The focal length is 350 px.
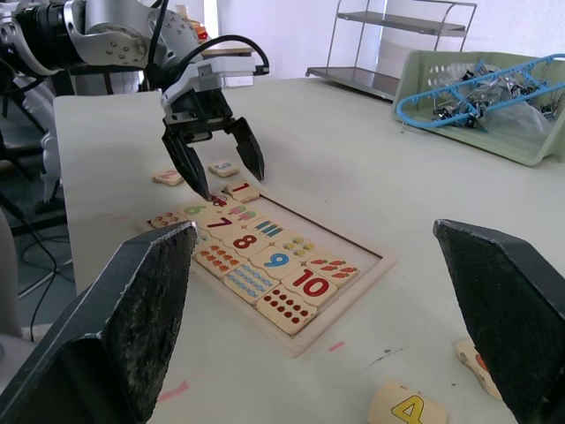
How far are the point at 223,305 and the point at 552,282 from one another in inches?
8.11

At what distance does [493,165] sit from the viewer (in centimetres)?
45.0

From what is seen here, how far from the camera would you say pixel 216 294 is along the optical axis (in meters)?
0.249

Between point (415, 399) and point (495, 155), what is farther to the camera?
point (495, 155)

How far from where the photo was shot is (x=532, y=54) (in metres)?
0.675

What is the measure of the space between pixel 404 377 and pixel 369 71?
2.750 feet

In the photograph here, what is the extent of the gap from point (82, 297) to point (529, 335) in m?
0.084

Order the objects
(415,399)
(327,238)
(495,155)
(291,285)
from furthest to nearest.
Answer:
(495,155) > (327,238) > (291,285) > (415,399)

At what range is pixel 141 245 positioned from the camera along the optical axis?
76mm

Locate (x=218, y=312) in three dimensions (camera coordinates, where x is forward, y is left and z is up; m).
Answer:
(0.236, 0.044, -0.070)

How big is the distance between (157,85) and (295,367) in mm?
309

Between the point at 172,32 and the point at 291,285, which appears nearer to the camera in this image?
the point at 291,285

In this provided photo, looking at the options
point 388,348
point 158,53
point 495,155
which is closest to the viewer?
point 388,348

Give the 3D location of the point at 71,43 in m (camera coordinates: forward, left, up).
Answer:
(0.330, 0.204, 0.162)

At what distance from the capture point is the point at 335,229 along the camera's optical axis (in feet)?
1.051

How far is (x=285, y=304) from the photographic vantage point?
0.238 m

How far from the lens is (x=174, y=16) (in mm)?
353

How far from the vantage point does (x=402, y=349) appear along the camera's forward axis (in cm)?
21.3

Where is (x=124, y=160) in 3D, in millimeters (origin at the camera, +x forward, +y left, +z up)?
(443, 203, 64)

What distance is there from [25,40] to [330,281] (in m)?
0.366

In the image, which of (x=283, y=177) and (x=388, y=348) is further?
(x=283, y=177)

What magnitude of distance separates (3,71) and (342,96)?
0.581 meters

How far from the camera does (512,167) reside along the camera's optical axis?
1.462 ft
